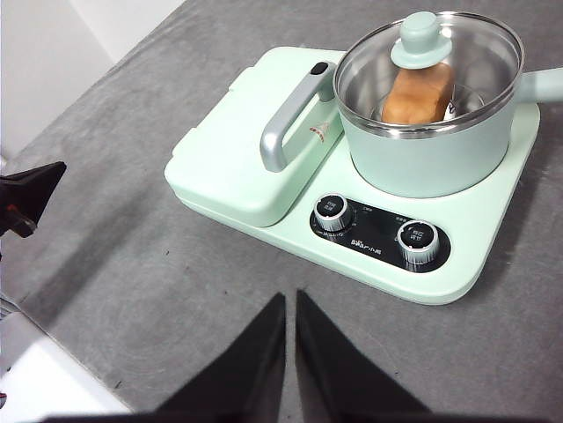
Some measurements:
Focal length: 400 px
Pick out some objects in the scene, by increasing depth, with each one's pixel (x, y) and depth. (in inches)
1. mint green pot: [443, 158], 13.1 in
2. brown bread: [416, 96], 13.7 in
3. glass pot lid: [486, 56], 14.0 in
4. mint green electric cooker: [296, 157], 16.5 in

